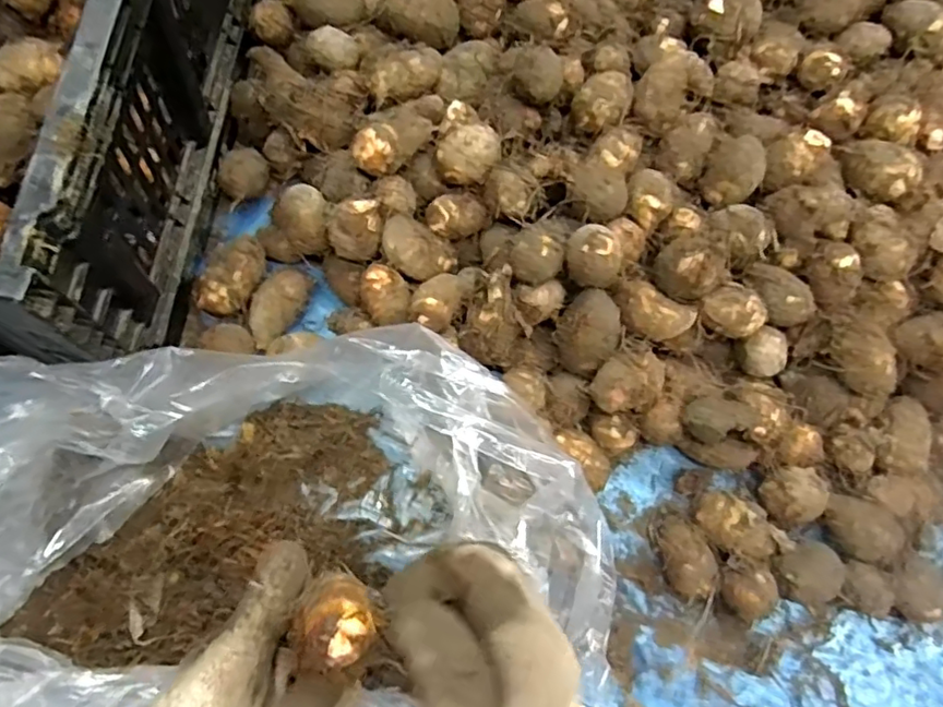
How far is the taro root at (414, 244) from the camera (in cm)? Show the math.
Endpoints: (384, 222), (449, 271)
Real span ≈ 5.8 cm
Apparent span = √((449 − 384)² + (271 − 222)²) = 81 px
Focal length ≈ 640 px
Distance from the camera = focal length × real span ÷ apparent span = 640 × 5.8 ÷ 81 = 45.8 cm
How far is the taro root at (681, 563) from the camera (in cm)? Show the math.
Endpoints: (671, 513), (701, 602)
Real span ≈ 6.6 cm
Apparent span = √((701 − 671)² + (602 − 513)²) = 94 px
Distance from the camera = focal length × real span ÷ apparent span = 640 × 6.6 ÷ 94 = 44.9 cm
